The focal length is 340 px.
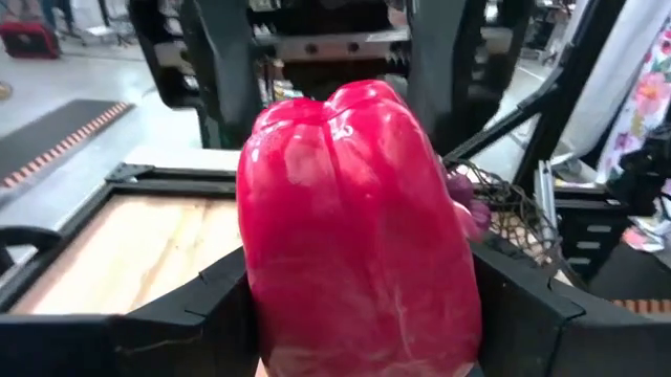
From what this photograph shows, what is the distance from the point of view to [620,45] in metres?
2.22

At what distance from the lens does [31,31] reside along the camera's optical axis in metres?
3.87

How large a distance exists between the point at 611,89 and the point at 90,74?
4.88m

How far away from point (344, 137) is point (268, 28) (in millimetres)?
101

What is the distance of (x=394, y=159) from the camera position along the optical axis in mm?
71

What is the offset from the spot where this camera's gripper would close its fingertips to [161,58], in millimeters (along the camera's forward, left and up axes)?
(42, 89, 79)

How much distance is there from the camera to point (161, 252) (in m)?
0.48

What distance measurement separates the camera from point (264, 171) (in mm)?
71

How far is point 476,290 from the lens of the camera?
0.08m

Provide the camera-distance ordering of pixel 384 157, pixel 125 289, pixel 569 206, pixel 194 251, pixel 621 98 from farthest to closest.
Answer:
pixel 621 98 > pixel 569 206 > pixel 194 251 > pixel 125 289 > pixel 384 157

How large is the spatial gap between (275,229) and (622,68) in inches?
117.43

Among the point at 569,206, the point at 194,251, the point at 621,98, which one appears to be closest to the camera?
the point at 194,251

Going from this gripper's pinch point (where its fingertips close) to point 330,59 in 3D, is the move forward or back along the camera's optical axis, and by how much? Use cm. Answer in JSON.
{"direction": "forward", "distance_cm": 4.8}

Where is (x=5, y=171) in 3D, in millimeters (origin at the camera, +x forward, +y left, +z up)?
(2104, 2078, 125)

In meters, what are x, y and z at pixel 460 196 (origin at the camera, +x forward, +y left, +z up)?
(0.480, -0.174, -0.007)

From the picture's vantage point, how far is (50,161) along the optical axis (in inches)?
88.11

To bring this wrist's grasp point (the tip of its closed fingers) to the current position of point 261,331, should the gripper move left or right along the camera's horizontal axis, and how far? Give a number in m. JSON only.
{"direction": "left", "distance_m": 0.028}

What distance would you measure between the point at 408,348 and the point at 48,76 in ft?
15.82

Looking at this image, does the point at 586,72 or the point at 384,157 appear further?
the point at 586,72

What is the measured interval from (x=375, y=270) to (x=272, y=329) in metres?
0.03

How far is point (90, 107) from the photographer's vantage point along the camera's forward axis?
9.892 feet

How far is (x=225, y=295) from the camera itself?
0.07 meters

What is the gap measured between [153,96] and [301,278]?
3910 mm

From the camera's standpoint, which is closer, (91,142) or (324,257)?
(324,257)

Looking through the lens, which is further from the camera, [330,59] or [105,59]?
[105,59]

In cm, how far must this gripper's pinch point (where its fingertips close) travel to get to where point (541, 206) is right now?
57.0

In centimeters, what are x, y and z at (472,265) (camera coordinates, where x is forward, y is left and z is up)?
(7.8, -3.1, -1.7)
